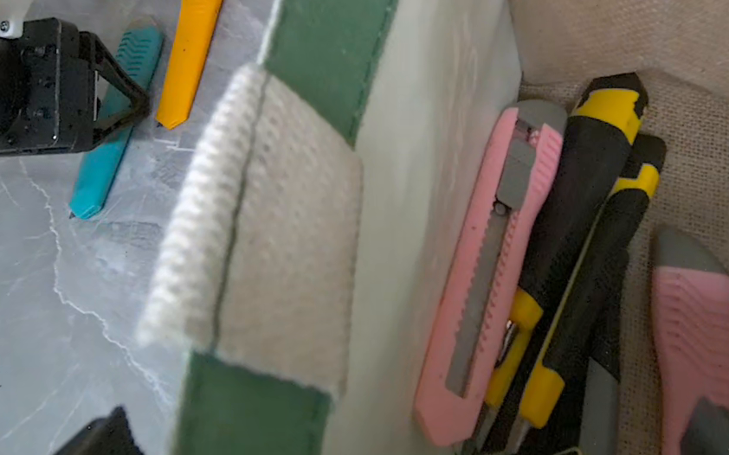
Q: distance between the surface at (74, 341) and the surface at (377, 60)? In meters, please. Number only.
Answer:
0.296
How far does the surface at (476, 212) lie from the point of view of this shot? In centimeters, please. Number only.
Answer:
25.4
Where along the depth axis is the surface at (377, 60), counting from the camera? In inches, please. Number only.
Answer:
5.2
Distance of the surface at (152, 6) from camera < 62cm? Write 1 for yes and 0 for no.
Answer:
1
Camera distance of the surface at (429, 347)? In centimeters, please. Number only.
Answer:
23.3
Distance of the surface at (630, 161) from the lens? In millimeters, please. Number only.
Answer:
269
